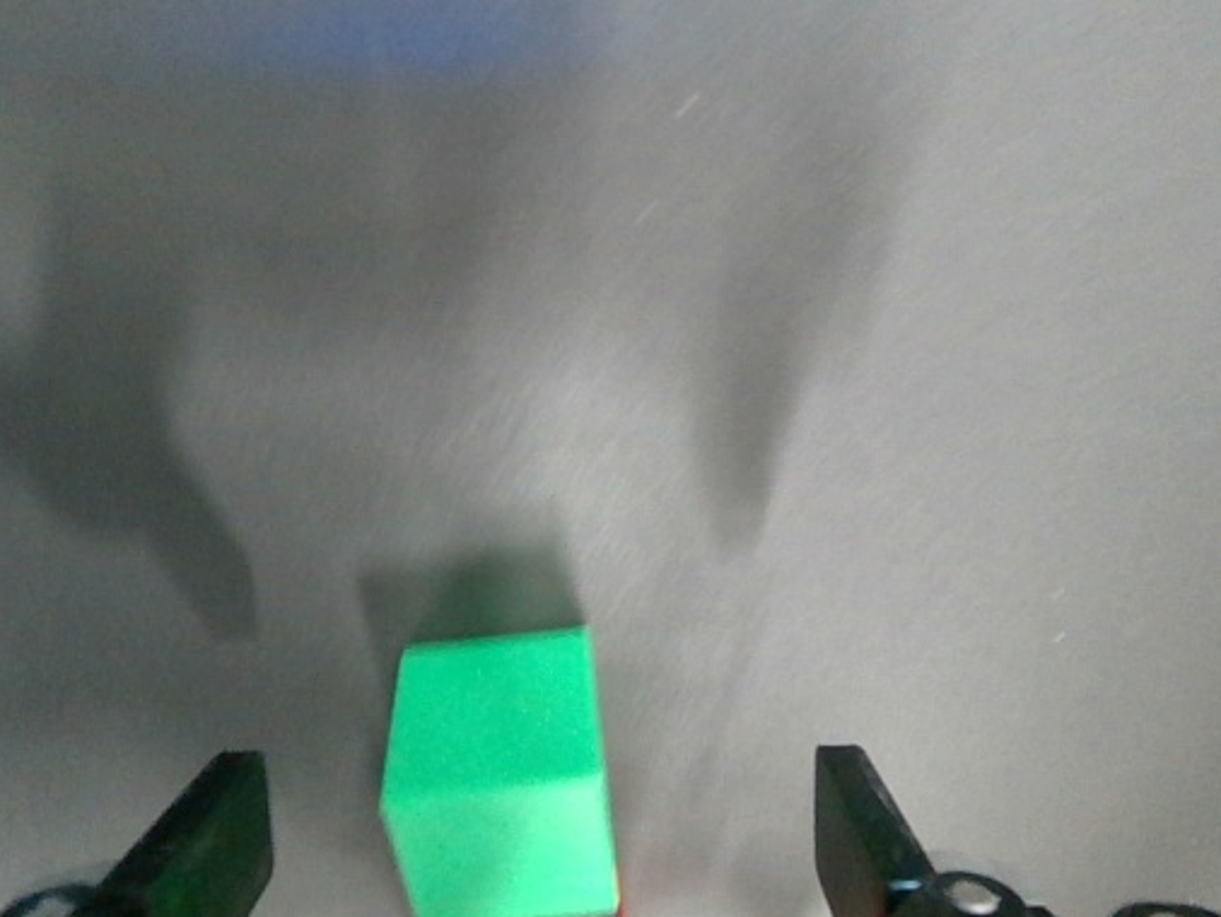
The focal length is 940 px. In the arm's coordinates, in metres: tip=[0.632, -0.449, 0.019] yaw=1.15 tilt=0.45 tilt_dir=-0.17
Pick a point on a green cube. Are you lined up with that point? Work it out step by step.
Green cube: pixel (495, 814)
Where the gripper would land: (544, 810)
Offset right in the image: about -0.008 m
Offset up in the image: about 0.012 m
Image right, in the arm's axes = (cos(yaw), sin(yaw)) = (cos(1.15), sin(1.15)) = (0.408, 0.913)
Image up, in the arm's axes = (-sin(yaw), cos(yaw)) = (-0.913, 0.408)
Move = offset right * image right + offset up * image up = -0.008 * (0.408, 0.913) + 0.012 * (-0.913, 0.408) = (-0.014, -0.002) m
New position = tip + move = (0.632, -0.449) + (-0.014, -0.002) = (0.618, -0.451) m
Distance to move = sqrt((-0.014)^2 + (-0.002)^2) = 0.014 m
Lined up (within 0.02 m)? 0.014 < 0.02, so yes
